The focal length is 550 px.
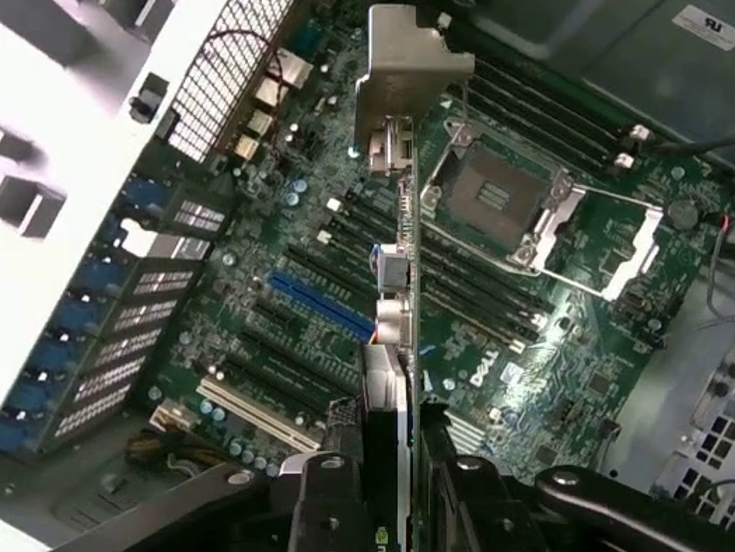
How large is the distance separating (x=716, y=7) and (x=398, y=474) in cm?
24.6

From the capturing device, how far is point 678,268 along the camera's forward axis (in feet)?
1.197

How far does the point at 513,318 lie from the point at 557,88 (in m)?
0.154

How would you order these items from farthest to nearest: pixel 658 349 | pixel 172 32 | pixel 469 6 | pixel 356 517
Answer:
pixel 658 349
pixel 469 6
pixel 172 32
pixel 356 517

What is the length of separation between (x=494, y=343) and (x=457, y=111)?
155 mm

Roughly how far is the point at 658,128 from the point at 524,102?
0.293ft

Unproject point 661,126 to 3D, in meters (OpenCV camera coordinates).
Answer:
(0.192, -0.098, 0.358)

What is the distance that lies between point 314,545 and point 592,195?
337 millimetres

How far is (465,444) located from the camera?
0.360 metres

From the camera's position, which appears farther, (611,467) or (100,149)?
(611,467)

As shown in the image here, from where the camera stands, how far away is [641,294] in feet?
1.192

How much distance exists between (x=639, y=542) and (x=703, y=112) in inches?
12.25

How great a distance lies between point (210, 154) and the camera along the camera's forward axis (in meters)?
0.324

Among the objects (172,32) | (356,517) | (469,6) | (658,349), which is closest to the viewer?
(356,517)

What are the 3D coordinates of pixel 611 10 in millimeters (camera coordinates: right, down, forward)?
(126, -137, 280)

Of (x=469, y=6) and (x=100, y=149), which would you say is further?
(x=469, y=6)

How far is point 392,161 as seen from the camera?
0.488 feet

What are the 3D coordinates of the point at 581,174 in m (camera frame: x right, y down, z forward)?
(0.141, -0.067, 0.363)

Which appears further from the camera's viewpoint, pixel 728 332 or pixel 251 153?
pixel 728 332

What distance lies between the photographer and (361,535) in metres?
0.082

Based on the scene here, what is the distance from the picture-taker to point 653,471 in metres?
0.381

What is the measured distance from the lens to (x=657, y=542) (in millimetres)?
85

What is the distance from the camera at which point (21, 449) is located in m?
0.252
